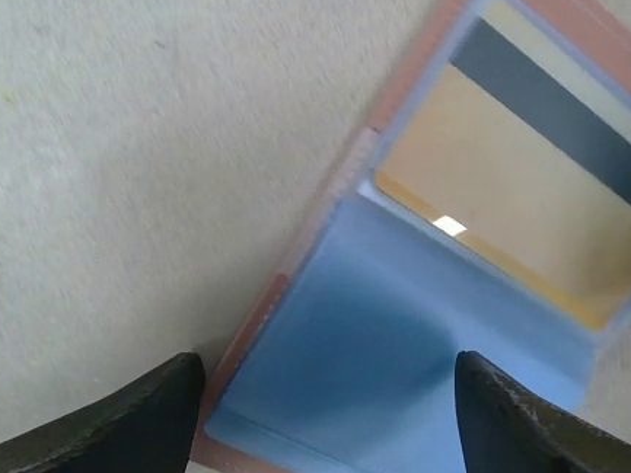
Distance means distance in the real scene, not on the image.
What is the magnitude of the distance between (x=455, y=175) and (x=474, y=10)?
0.136ft

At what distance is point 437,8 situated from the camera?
0.14 metres

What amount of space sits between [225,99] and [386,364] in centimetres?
8.1

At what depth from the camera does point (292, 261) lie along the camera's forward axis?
0.15 m

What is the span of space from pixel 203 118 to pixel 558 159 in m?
0.10

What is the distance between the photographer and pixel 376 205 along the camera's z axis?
0.15 m

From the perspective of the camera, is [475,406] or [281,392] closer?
[475,406]

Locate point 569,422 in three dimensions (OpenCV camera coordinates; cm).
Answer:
(4.3, 3.1, 9.0)

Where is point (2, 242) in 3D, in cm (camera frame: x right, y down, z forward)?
(-7.3, 0.2, 13.8)

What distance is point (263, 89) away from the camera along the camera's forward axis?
0.457 feet

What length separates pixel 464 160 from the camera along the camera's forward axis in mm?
151

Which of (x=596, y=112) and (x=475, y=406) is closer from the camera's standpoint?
(x=475, y=406)

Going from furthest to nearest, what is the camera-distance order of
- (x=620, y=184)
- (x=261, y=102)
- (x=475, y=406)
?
1. (x=620, y=184)
2. (x=261, y=102)
3. (x=475, y=406)

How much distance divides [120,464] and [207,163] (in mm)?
73

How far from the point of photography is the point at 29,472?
7.3 centimetres

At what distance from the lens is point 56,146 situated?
0.443 ft

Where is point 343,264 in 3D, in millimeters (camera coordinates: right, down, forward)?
(7, 7, 149)

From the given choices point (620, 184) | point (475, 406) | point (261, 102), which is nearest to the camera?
point (475, 406)

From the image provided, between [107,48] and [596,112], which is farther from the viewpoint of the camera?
[596,112]

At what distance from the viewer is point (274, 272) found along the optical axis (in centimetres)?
15.0

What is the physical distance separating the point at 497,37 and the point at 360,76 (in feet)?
0.12

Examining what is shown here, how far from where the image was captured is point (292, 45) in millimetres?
138

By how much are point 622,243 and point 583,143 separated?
3.5 cm
